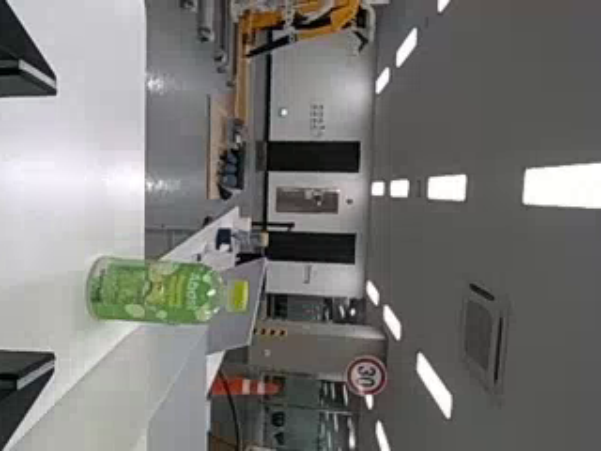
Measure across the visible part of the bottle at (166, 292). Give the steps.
Real size ≈ 5.7 cm
Endpoints: (165, 321), (169, 261)
Apparent size = √((169 - 165)² + (321 - 261)²) = 60 px
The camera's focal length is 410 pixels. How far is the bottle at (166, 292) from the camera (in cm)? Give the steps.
Distance from the camera = focal length × real size / apparent size = 410 × 5.7 / 60 = 39.0 cm
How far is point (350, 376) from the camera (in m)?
4.670
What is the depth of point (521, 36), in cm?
338.9
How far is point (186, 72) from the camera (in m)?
3.863
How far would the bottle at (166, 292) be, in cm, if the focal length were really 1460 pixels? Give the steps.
Distance from the camera = focal length × real size / apparent size = 1460 × 5.7 / 60 = 138.7 cm
